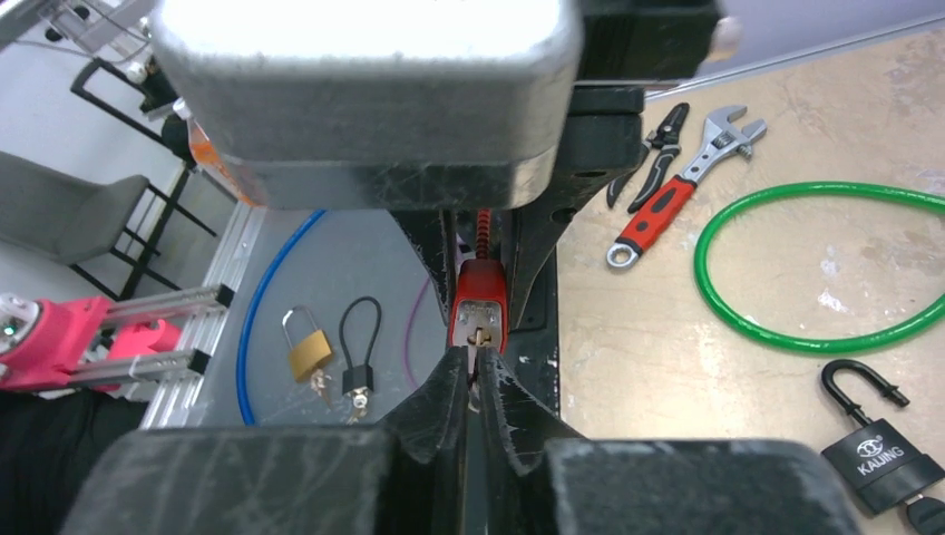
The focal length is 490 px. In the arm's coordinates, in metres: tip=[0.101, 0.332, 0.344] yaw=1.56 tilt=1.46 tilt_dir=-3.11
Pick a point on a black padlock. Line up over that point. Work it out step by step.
Black padlock: pixel (887, 470)
Going straight down, the gripper lands at: (627, 527)
Error right in the image ≈ 0.185 m
Error up in the image ≈ 0.019 m
Image right, in the arm's axes = (cos(yaw), sin(yaw)) = (cos(1.56), sin(1.56)) = (0.011, 1.000)
Image up, in the arm's axes = (-sin(yaw), cos(yaw)) = (-1.000, 0.011)
Move = error right × image right + error up × image up = 0.185 × (0.011, 1.000) + 0.019 × (-1.000, 0.011) = (-0.017, 0.185) m
Target = tip + move = (0.101, 0.332) + (-0.017, 0.185) = (0.084, 0.517) m
Distance to move = √((-0.017)² + 0.185²) = 0.186 m
Lined up to begin with (within 0.02 m)? 0.186 ≥ 0.02, so no
